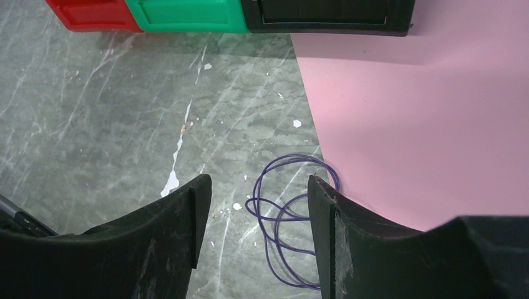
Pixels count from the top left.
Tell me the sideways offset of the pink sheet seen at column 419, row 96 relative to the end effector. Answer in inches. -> Right by 4.6 in.
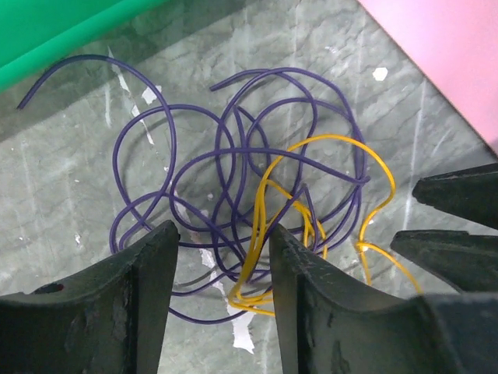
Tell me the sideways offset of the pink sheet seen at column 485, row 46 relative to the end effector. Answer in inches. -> Right by 5.4 in.
